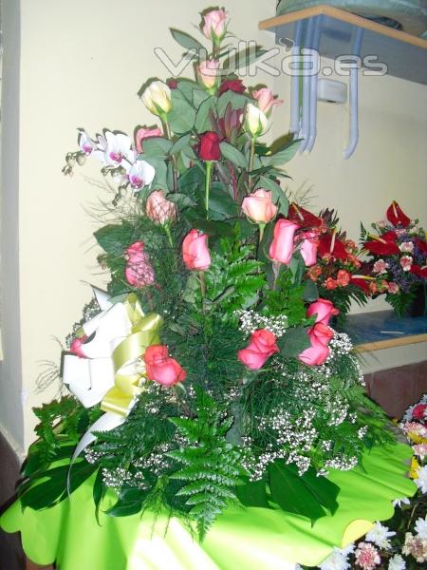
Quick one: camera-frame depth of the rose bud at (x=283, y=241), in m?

Maybe 1.141 m.

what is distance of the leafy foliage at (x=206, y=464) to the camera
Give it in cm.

Depth: 106.8 cm.

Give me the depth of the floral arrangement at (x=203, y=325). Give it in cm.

I'd estimate 116.1 cm.

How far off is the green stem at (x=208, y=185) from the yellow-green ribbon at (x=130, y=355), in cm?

They're about 26.9 cm apart.

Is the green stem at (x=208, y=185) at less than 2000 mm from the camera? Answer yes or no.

yes

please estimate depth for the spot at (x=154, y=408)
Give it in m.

1.154 m.

